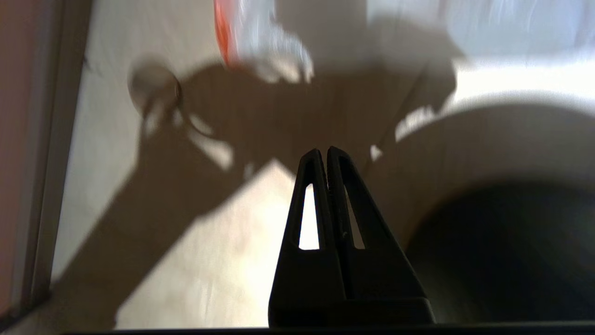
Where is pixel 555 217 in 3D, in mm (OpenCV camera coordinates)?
(209, 37, 246)

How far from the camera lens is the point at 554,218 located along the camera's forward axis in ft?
0.81

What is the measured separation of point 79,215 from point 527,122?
49.4 centimetres

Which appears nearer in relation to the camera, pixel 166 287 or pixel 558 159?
pixel 558 159

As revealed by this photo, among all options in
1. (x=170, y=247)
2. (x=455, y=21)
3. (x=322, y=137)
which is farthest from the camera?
(x=170, y=247)

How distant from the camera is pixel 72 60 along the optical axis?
31.7 cm

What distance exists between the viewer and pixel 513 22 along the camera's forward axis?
223 millimetres

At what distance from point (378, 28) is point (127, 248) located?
38.0 cm

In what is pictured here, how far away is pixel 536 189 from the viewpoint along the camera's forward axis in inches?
9.73

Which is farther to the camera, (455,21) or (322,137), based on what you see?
(322,137)

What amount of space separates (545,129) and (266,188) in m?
0.25

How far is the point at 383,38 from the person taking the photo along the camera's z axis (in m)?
0.25

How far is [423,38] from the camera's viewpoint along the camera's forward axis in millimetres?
245

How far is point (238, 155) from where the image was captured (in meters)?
0.32

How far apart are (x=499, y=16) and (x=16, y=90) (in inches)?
16.60

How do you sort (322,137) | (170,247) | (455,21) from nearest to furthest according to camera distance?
1. (455,21)
2. (322,137)
3. (170,247)

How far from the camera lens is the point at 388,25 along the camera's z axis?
249mm

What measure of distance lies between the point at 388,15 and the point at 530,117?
0.14 meters

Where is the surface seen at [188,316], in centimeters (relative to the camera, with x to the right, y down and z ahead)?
(-14.0, 18.6, 39.1)

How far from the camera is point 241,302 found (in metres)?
0.37

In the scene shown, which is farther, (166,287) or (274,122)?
(166,287)

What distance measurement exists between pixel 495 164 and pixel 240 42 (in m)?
0.25

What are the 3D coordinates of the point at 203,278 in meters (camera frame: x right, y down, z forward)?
(-0.115, 0.130, 0.372)
